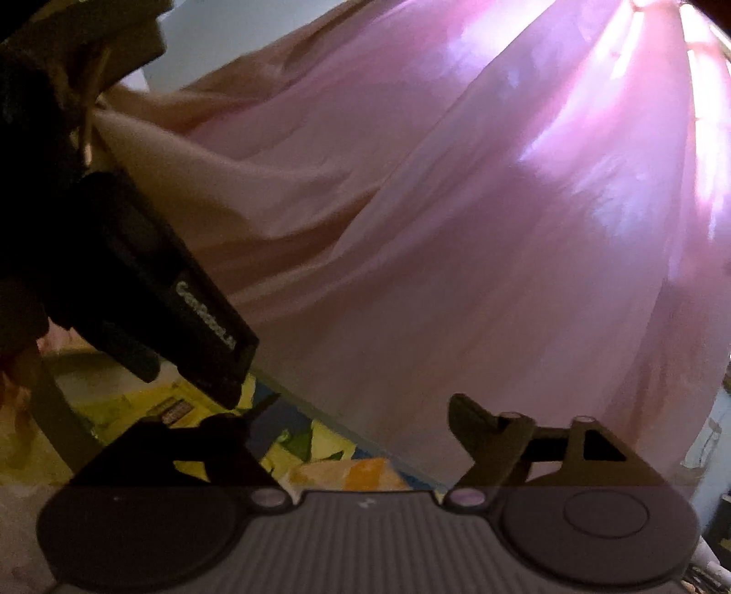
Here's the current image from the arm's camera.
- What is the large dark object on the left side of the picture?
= It is a black piece of robotic equipment with white lettering on it.
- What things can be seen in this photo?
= Gripper, another black robot part, pink fabric, yellow and orange items
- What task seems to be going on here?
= Possibly a robot handling the yellow and orange items
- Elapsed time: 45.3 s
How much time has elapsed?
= 45.3 s
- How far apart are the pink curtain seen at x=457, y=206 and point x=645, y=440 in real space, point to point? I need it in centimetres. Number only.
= 49.7
